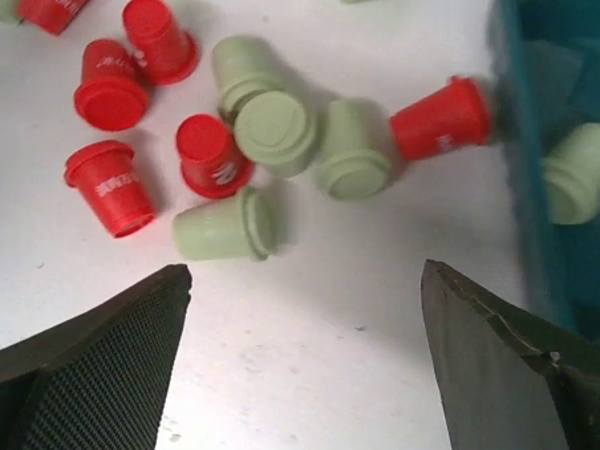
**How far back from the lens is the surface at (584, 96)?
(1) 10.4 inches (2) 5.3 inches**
1

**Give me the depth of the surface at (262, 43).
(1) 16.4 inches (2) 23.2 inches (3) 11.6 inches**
3

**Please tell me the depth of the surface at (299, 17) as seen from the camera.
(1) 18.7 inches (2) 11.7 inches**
2

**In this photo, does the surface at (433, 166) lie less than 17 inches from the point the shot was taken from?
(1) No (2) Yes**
2

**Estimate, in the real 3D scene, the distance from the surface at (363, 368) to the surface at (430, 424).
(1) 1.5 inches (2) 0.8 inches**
1

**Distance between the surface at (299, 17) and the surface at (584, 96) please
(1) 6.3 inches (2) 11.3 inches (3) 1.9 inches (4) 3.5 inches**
1

